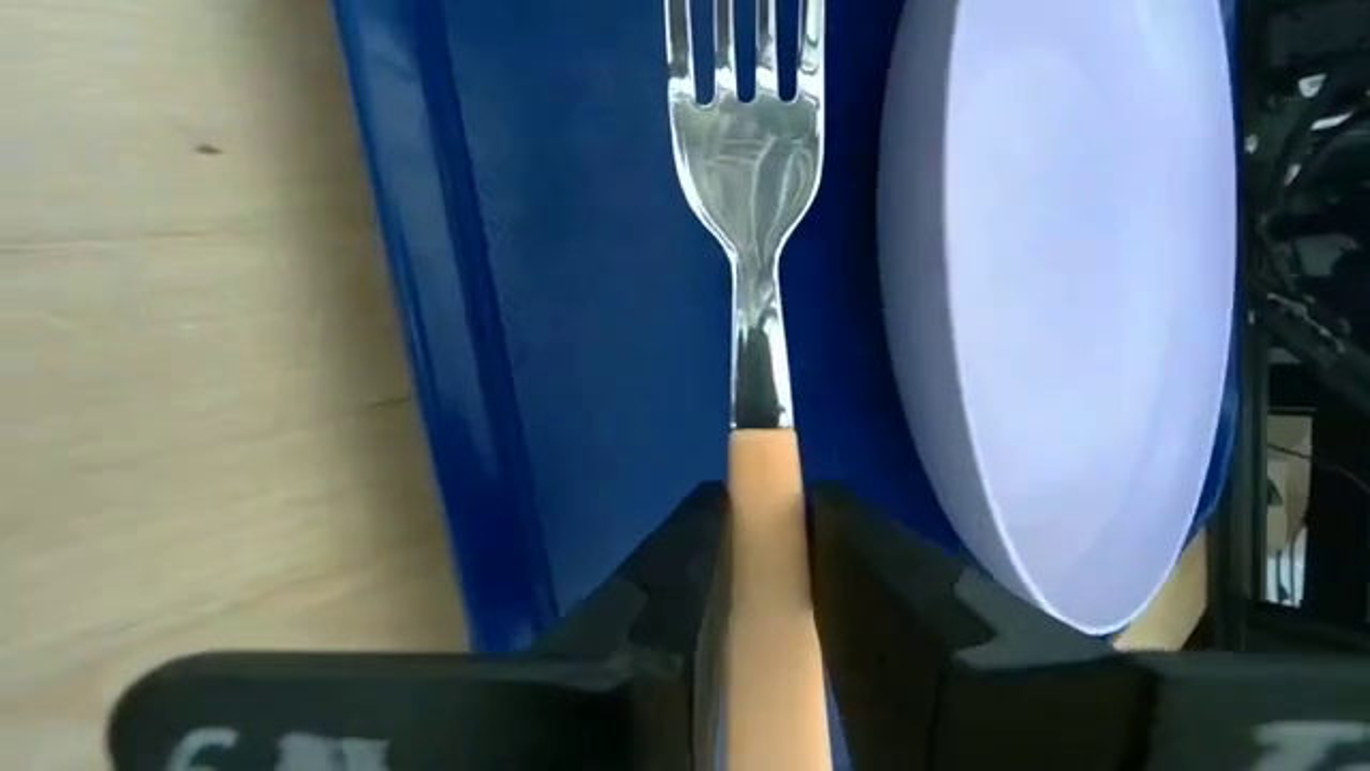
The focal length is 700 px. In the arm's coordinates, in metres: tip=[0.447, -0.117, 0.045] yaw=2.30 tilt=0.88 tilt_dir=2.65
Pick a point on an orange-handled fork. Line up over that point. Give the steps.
Orange-handled fork: at (743, 193)
Where the gripper would land: (607, 484)
Offset right in the picture: about -0.002 m
Offset up in the picture: about 0.050 m
Picture right, in the arm's axes = (cos(yaw), sin(yaw)) = (cos(2.30), sin(2.30)) = (-0.666, 0.746)
Picture up, in the arm's axes = (-sin(yaw), cos(yaw)) = (-0.746, -0.666)
Move = offset right * picture right + offset up * picture up = -0.002 * (-0.666, 0.746) + 0.050 * (-0.746, -0.666) = (-0.036, -0.035) m
New position = tip + move = (0.447, -0.117) + (-0.036, -0.035) = (0.411, -0.152) m
Distance to move = sqrt((-0.036)^2 + (-0.035)^2) = 0.050 m
Lined up to begin with (within 0.02 m)? 0.050 >= 0.02, so no
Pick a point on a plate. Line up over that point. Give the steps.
Plate: at (1071, 300)
Where the gripper would land: (607, 484)
Offset right in the picture: about 0.199 m
Offset up in the picture: about 0.041 m
Picture right, in the arm's axes = (cos(yaw), sin(yaw)) = (cos(2.30), sin(2.30)) = (-0.666, 0.746)
Picture up, in the arm's axes = (-sin(yaw), cos(yaw)) = (-0.746, -0.666)
Move = offset right * picture right + offset up * picture up = 0.199 * (-0.666, 0.746) + 0.041 * (-0.746, -0.666) = (-0.163, 0.121) m
New position = tip + move = (0.447, -0.117) + (-0.163, 0.121) = (0.284, 0.004) m
Distance to move = sqrt((-0.163)^2 + 0.121^2) = 0.203 m
Lined up to begin with (within 0.02 m)? 0.203 >= 0.02, so no
